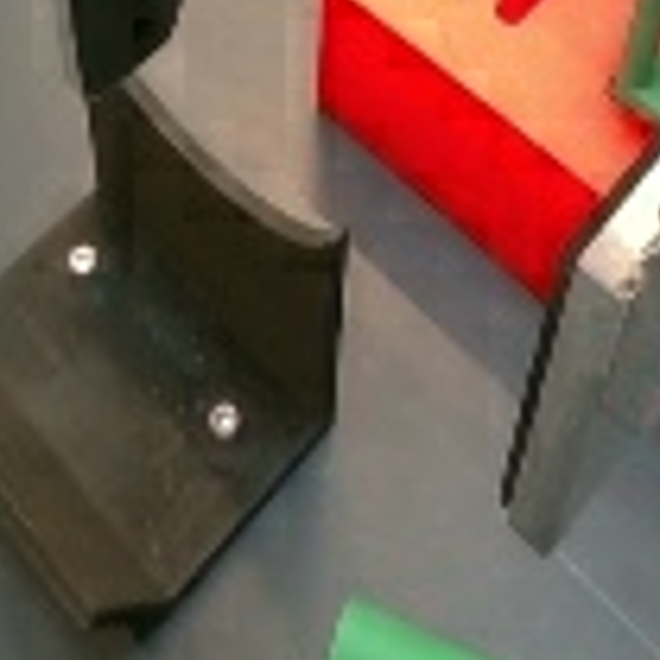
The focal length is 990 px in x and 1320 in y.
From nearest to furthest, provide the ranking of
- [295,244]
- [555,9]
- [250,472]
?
[295,244], [250,472], [555,9]

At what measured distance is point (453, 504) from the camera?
0.335 metres

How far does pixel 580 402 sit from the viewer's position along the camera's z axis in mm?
120

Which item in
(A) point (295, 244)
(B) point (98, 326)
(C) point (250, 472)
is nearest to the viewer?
(A) point (295, 244)

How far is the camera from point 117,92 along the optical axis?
339 millimetres

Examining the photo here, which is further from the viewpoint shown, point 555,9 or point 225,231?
point 555,9

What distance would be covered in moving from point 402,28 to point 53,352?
154 mm

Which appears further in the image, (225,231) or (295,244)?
(225,231)

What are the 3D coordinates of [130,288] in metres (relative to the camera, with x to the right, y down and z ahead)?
(-0.074, -0.011, 0.362)

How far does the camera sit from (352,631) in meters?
0.276

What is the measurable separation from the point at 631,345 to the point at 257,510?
0.227m

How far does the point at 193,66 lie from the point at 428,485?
0.180 meters

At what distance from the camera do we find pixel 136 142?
0.345 metres

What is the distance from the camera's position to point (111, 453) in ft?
1.077

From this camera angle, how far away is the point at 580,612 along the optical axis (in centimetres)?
31.8

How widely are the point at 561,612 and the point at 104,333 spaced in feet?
0.565

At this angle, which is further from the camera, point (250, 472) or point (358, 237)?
point (358, 237)

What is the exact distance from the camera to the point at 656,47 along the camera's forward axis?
1.126 feet

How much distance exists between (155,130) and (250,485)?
94mm

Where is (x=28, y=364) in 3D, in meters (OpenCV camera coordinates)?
(-0.106, 0.009, 0.344)

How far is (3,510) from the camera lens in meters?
0.284

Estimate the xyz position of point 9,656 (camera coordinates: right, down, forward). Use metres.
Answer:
(-0.100, 0.077, 0.300)

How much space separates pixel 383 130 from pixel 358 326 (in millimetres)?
67
